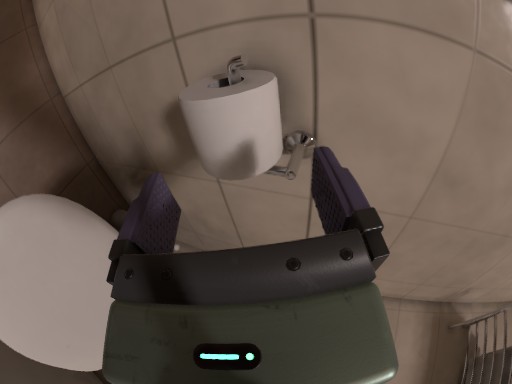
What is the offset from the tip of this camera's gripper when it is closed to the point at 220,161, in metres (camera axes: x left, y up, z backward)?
(0.026, 0.025, -0.077)

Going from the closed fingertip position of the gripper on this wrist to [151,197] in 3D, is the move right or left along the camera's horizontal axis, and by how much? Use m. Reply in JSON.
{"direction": "left", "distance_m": 0.048}

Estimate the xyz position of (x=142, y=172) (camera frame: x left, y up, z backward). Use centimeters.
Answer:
(34.3, 5.9, -55.4)

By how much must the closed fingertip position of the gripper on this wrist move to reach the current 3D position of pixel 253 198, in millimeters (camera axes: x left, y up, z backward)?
(-6, -20, -306)

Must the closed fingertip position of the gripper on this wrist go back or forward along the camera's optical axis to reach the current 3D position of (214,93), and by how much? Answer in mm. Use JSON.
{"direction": "forward", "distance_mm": 38}

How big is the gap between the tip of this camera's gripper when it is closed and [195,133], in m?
0.10

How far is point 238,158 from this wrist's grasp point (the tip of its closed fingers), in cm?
7.7

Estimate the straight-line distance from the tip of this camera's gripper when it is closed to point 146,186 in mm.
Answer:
58

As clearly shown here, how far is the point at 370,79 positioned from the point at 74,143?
2.869ft

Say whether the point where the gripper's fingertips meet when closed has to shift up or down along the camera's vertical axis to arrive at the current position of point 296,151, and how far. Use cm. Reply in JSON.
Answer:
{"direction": "up", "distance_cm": 4.9}

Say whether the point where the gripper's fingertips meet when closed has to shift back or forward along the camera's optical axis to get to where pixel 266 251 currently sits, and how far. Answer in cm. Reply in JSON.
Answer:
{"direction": "back", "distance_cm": 6.5}

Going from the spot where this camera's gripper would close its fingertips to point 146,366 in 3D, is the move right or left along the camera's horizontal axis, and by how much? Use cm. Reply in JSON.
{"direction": "left", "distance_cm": 2.2}

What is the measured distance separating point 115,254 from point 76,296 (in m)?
0.37

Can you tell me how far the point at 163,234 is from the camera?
0.11 metres

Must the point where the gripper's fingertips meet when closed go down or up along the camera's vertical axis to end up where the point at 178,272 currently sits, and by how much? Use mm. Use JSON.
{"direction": "down", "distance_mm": 34}

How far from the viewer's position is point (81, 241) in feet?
0.89

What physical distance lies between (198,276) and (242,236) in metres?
0.54

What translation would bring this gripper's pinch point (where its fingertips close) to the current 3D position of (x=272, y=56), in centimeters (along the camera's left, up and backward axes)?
(-3.1, 16.0, -8.3)

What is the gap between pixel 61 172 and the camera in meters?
0.50

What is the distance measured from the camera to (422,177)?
241 millimetres
